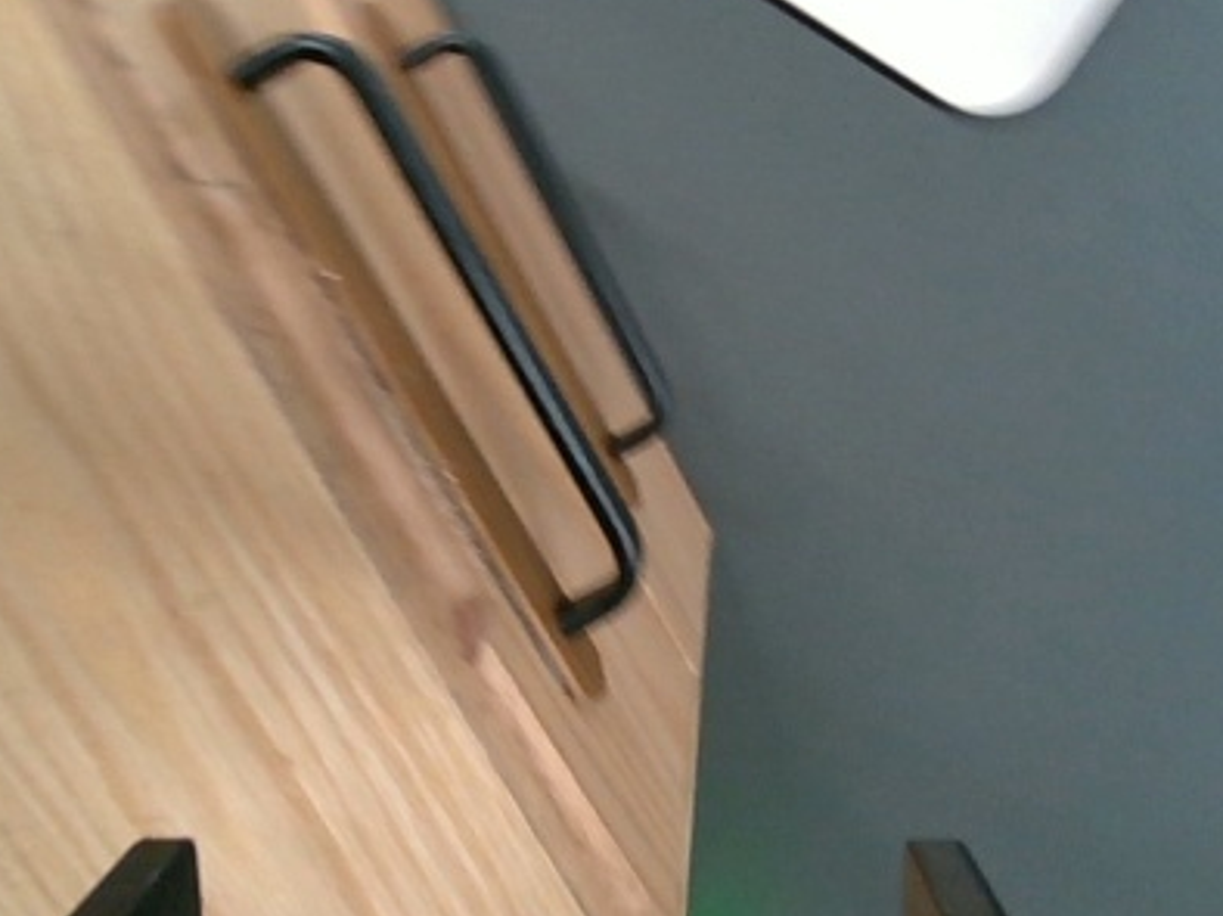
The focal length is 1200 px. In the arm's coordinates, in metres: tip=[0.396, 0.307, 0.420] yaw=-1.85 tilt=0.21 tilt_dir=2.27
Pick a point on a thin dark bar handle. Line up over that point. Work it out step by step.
Thin dark bar handle: pixel (299, 48)
Going straight down, the gripper lands at: (703, 289)
Error right in the image ≈ -0.081 m
Error up in the image ≈ 0.106 m
Image right, in the arm's axes = (cos(yaw), sin(yaw)) = (cos(-1.85), sin(-1.85)) = (-0.276, -0.961)
Image up, in the arm's axes = (-sin(yaw), cos(yaw)) = (0.961, -0.276)
Move = error right × image right + error up × image up = -0.081 × (-0.276, -0.961) + 0.106 × (0.961, -0.276) = (0.124, 0.049) m
New position = tip + move = (0.396, 0.307) + (0.124, 0.049) = (0.520, 0.356) m
Length of the move = √(0.124² + 0.049²) = 0.133 m
Lined up already (within 0.02 m)? 0.133 ≥ 0.02, so no
